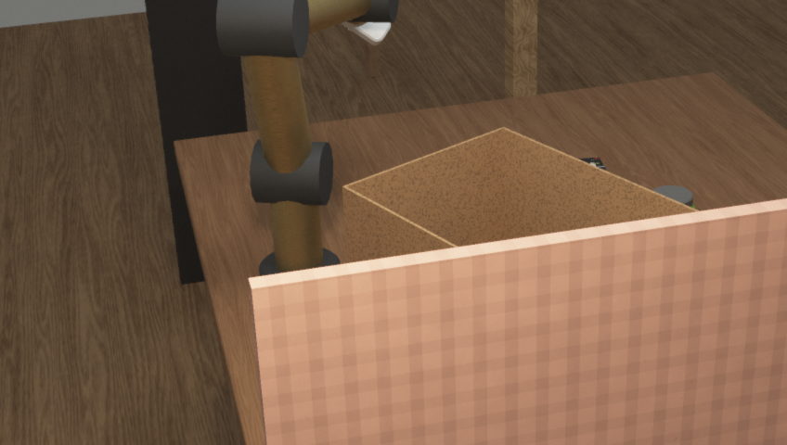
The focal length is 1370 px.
Please tell me the depth of the surface at column 524, row 191 as seen from the camera.
Options: 3.75 meters | 2.06 meters
2.06 meters

Which is further into the scene, the surface at column 445, row 203 or the surface at column 651, row 39?
Options: the surface at column 445, row 203 | the surface at column 651, row 39
the surface at column 651, row 39

Pick the farther one: the surface at column 784, row 65 or the surface at column 32, row 400.
Options: the surface at column 784, row 65 | the surface at column 32, row 400
the surface at column 784, row 65

How far is the surface at column 784, row 65 located from the surface at column 32, row 400?
Options: 3.26 meters | 1.59 meters
3.26 meters

Estimate how far from the lens the surface at column 336, row 341 is.
Options: 2.00 meters | 1.24 meters
1.24 meters

Is the surface at column 429, row 165 in excess of 0.8 meters from the lens?
Options: Yes | No
Yes

